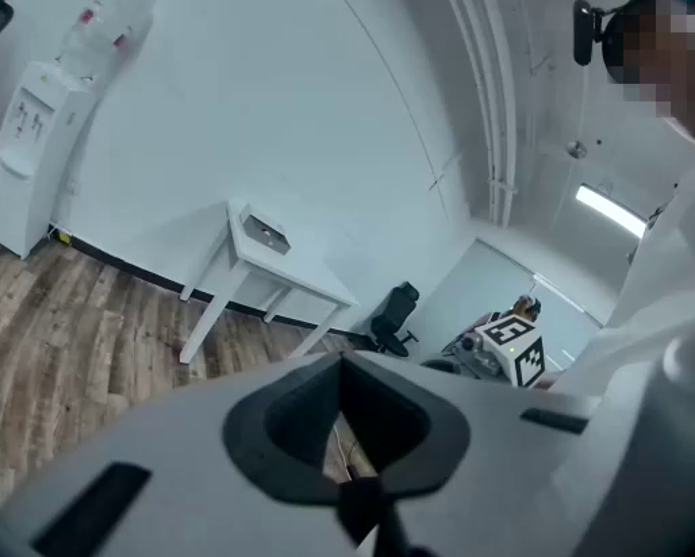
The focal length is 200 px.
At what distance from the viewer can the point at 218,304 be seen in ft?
2.456

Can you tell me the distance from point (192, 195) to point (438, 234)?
8.257 ft

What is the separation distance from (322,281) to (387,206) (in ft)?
3.171

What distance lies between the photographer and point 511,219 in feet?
7.656

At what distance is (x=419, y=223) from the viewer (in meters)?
2.048

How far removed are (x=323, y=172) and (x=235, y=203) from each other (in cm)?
56.9

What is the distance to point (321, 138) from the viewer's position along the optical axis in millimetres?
1018

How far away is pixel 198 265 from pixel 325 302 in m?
1.168

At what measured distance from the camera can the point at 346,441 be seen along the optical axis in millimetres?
1356

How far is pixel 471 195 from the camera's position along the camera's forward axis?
2337mm

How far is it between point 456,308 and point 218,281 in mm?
2674

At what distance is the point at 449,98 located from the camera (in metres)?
1.247

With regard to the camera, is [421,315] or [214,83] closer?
[214,83]

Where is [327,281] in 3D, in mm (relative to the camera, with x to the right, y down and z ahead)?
(-111, 20, 1155)

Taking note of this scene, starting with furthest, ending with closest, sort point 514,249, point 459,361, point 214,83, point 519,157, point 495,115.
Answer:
point 514,249
point 519,157
point 495,115
point 214,83
point 459,361

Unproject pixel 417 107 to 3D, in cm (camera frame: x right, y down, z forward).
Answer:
(54.0, -126.1, 117.6)

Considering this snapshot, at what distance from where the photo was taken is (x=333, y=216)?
1418mm

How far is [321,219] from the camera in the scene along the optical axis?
1377mm

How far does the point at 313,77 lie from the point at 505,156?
6.113ft

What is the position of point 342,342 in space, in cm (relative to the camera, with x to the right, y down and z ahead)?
(-5.3, 76.4, 239.1)

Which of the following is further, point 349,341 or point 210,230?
point 349,341

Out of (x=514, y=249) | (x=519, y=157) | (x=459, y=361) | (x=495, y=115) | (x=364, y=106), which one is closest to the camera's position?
(x=459, y=361)
